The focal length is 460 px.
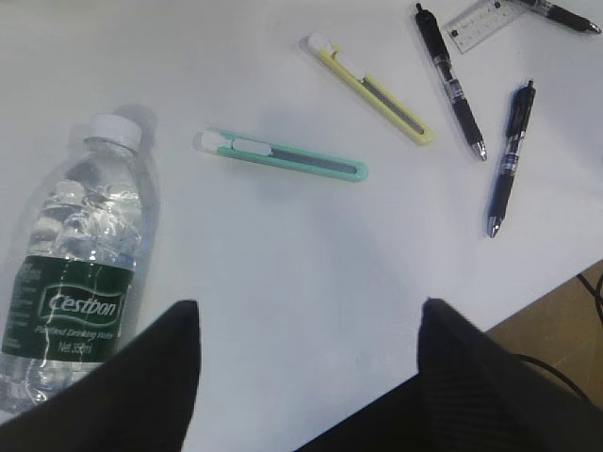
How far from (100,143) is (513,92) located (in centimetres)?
33.7

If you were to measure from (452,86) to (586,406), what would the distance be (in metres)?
0.352

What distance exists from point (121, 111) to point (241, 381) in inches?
8.28

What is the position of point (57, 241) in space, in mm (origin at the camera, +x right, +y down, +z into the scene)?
(-138, 18, 262)

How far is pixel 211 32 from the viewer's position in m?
0.365

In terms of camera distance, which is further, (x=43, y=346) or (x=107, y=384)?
(x=43, y=346)

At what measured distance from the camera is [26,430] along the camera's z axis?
6.6 cm

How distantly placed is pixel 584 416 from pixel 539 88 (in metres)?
0.408

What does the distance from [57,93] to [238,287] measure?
7.42 inches

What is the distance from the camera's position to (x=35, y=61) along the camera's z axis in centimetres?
33.4

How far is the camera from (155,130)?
1.117 ft

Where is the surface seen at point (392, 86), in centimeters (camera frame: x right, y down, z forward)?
(7.5, -10.3, 38.7)

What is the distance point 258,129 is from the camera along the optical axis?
1.168ft

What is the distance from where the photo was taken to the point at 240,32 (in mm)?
370

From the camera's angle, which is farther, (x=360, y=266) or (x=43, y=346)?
(x=360, y=266)

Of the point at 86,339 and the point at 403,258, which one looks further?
the point at 403,258

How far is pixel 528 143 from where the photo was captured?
1.315ft

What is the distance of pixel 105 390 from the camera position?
0.078 m

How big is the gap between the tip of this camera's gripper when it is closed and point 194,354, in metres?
0.030

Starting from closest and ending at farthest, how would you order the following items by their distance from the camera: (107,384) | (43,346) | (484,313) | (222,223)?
(107,384) → (43,346) → (222,223) → (484,313)

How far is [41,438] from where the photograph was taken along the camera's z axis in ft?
0.208

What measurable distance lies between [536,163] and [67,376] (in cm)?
38.0

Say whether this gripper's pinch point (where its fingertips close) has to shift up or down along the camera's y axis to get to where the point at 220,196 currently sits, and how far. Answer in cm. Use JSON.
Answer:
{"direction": "up", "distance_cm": 4.2}

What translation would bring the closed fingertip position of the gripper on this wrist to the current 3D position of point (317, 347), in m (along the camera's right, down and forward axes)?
(0.008, 0.066, 0.211)

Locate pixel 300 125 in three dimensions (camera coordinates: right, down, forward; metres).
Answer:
(-0.002, -0.066, 0.363)

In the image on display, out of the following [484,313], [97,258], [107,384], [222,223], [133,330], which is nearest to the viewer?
[107,384]

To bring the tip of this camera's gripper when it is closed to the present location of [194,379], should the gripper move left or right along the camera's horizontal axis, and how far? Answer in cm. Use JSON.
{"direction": "left", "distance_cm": 2.9}
